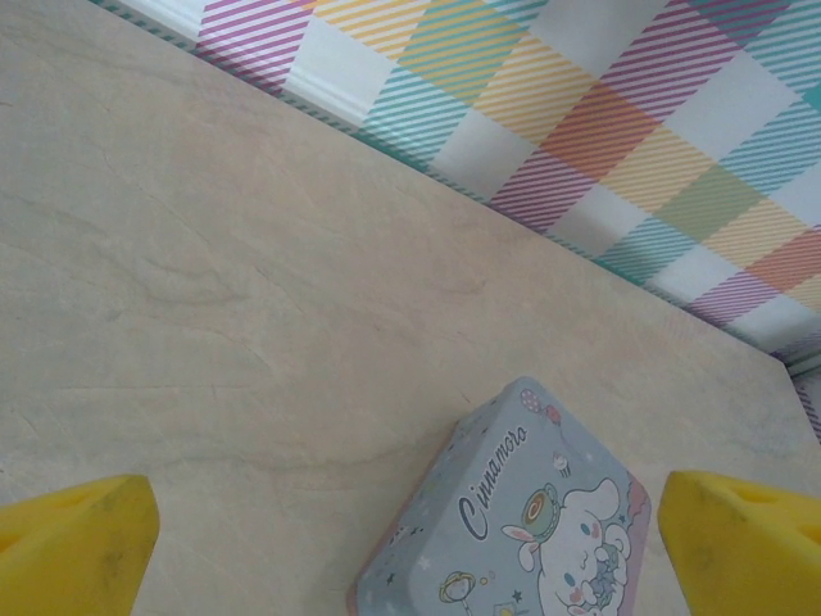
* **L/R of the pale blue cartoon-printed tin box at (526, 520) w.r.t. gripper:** right
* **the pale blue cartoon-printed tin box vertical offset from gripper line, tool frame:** down: 16.0 centimetres
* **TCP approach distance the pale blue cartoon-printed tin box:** 13.5 centimetres
